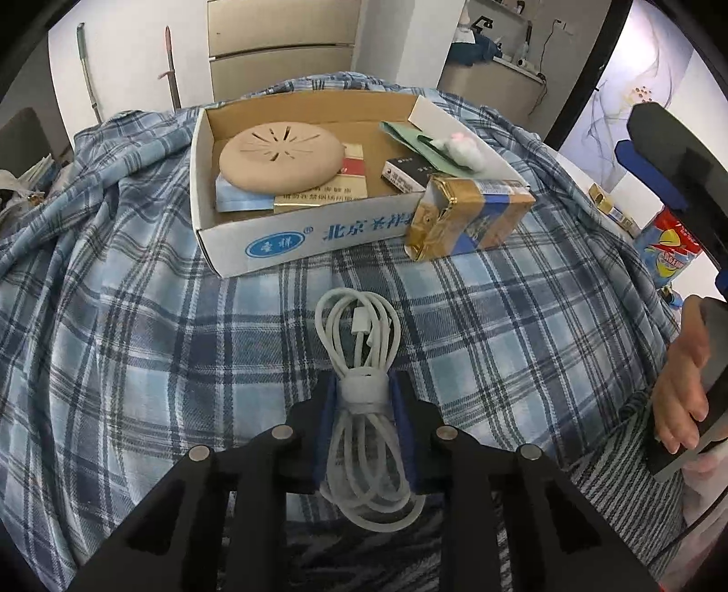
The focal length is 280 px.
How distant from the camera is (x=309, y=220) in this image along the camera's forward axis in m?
0.131

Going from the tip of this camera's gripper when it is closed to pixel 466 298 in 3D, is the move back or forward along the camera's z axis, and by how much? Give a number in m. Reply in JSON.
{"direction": "forward", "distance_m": 0.037}

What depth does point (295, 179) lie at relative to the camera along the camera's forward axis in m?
0.141

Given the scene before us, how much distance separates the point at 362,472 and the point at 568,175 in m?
0.378

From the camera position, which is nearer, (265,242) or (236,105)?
(265,242)

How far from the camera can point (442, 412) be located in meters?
0.131

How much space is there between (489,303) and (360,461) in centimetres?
12.7

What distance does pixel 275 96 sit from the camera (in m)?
0.202

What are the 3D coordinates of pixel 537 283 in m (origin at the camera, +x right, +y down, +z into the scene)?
(0.136, -0.019, 0.188)

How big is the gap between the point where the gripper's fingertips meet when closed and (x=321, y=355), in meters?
0.024

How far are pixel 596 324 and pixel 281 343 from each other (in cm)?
24.8

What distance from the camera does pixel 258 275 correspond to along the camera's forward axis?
0.492 feet

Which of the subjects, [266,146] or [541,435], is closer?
[541,435]

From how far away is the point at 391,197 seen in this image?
5.47 inches

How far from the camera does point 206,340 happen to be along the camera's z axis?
12.8 centimetres

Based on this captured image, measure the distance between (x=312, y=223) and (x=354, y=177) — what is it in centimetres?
5.8

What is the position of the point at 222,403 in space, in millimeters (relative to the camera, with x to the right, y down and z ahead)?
(-67, 45, 114)

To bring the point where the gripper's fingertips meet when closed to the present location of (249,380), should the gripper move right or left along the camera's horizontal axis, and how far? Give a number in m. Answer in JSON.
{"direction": "left", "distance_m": 0.055}

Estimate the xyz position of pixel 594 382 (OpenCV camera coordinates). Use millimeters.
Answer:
(175, 57, 152)

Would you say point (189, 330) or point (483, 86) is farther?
point (483, 86)

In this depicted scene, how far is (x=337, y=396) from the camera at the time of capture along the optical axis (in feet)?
0.366

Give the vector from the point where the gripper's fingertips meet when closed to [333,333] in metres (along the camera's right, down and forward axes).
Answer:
(-0.015, -0.022, 0.007)

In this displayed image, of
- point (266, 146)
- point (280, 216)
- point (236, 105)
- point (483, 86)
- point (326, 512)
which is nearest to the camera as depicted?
point (326, 512)

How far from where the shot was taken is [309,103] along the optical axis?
22.2cm

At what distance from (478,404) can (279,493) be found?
11.6cm

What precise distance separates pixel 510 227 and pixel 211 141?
10.35 inches

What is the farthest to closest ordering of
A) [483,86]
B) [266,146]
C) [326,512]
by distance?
[483,86] → [266,146] → [326,512]
